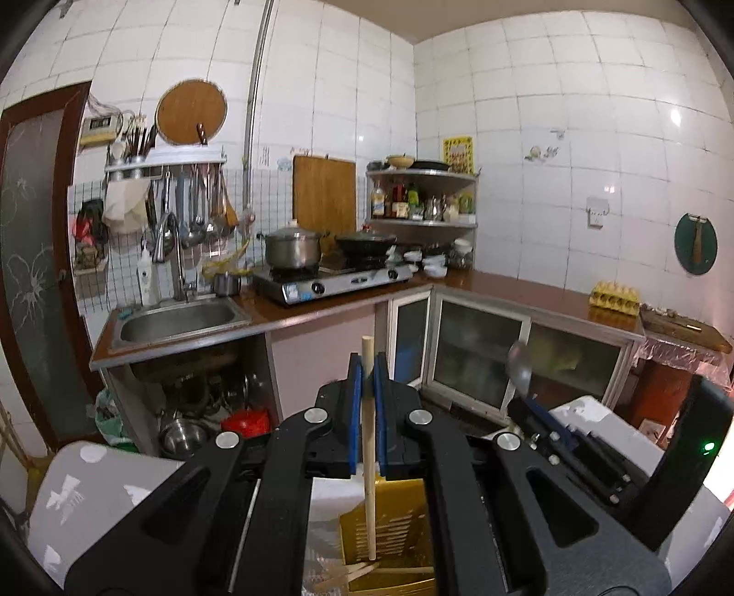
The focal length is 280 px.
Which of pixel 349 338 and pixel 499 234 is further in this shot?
pixel 499 234

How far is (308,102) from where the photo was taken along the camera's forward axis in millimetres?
1375

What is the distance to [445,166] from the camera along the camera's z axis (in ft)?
5.54

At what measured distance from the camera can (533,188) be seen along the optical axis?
4.790 ft

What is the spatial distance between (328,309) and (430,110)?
1.83 m

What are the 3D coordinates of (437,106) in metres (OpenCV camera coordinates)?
(0.551, -1.441, 1.815)

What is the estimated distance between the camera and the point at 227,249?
1.26 m

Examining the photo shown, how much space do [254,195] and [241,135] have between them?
13.09 inches

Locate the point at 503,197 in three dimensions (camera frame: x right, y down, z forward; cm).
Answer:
(89.3, -61.4, 162.5)

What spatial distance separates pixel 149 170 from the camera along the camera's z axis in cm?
87.4

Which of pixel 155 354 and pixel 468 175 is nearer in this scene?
pixel 155 354

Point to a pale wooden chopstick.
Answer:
(368,459)

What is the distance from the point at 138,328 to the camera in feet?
2.56

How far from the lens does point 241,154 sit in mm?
1215

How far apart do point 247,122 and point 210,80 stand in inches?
13.38

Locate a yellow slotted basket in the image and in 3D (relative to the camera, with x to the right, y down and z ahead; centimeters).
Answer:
(404, 527), at (3.4, 21.4, 18.9)

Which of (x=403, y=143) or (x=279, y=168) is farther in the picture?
(x=403, y=143)

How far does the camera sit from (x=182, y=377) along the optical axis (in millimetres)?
789

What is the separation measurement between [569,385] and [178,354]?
1.59 meters
